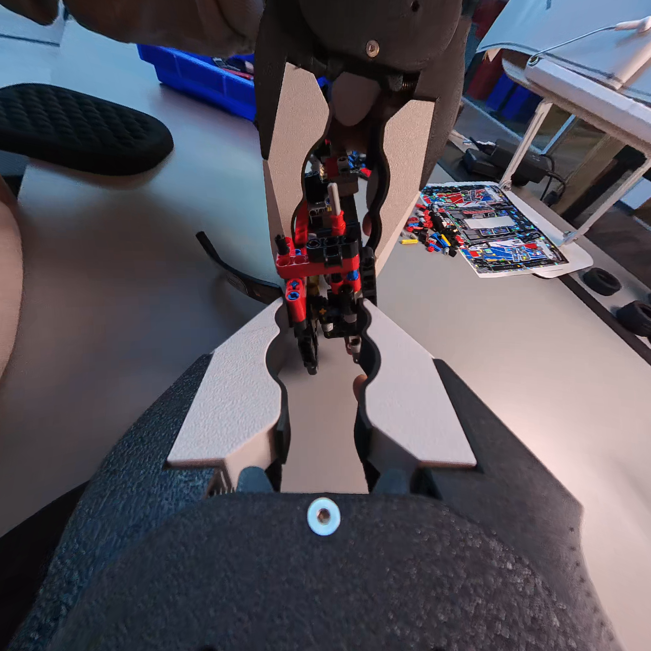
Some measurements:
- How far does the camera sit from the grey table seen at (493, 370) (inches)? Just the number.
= 10.0
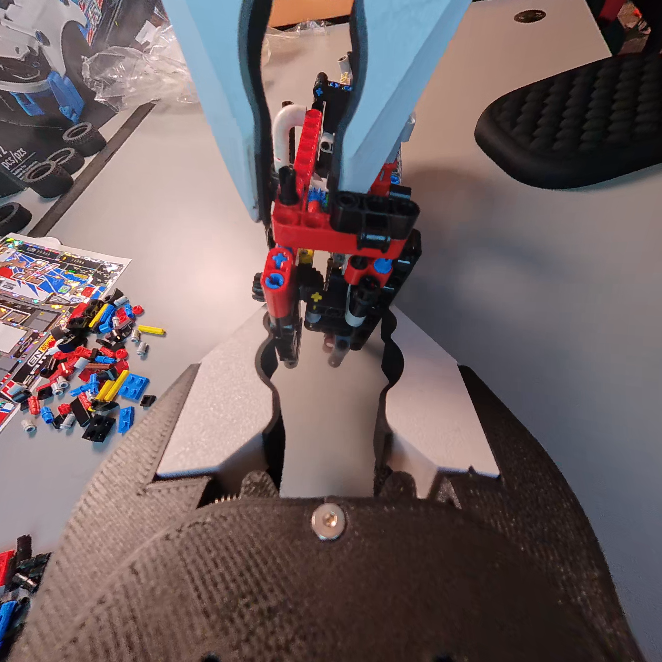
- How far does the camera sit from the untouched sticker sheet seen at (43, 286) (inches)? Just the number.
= 10.4
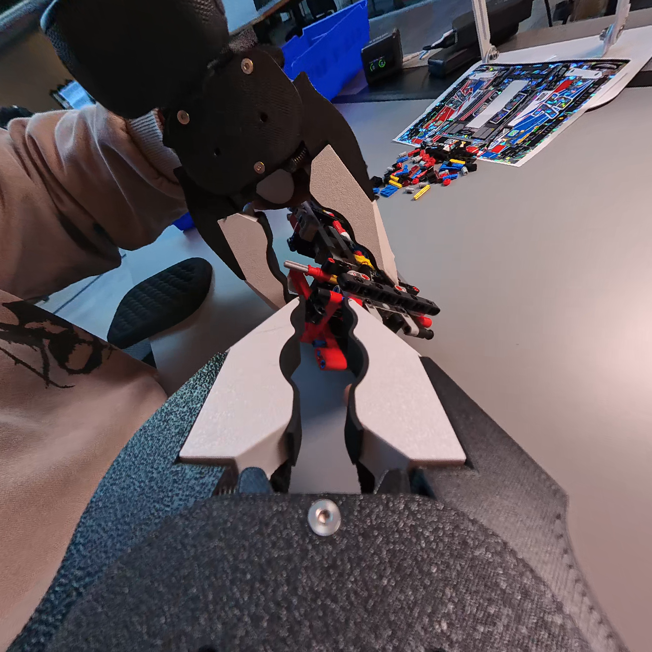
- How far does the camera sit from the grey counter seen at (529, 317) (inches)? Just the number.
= 7.8
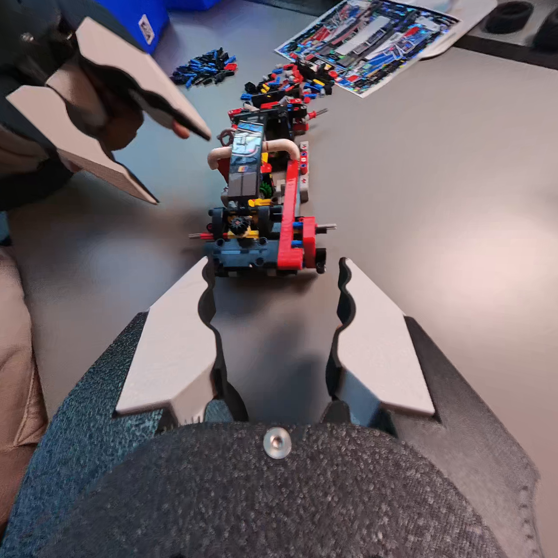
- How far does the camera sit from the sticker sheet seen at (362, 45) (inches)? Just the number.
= 12.9
